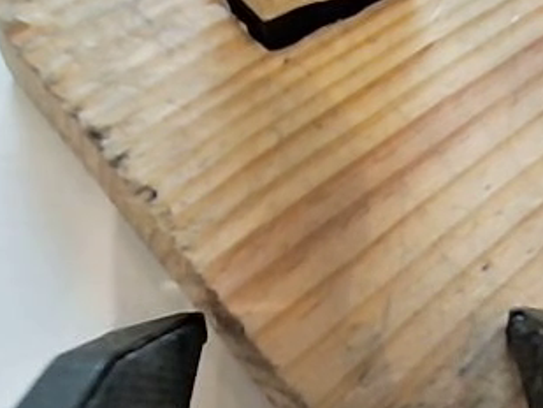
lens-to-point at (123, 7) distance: 11.6 centimetres
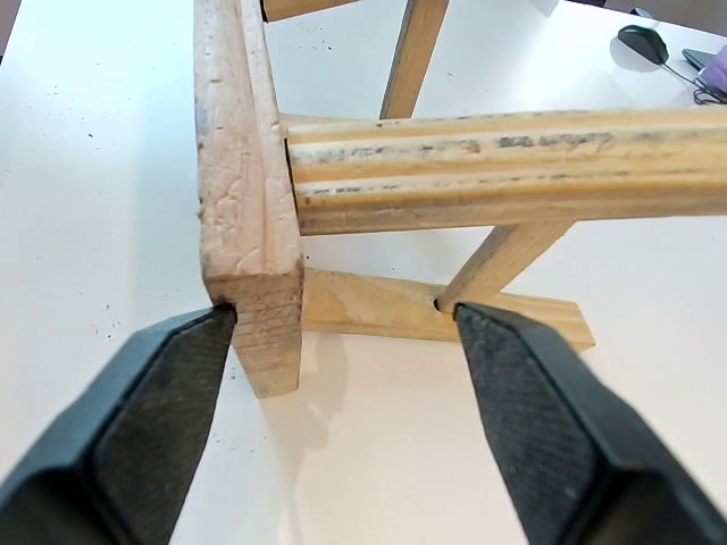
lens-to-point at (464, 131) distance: 10.1 centimetres
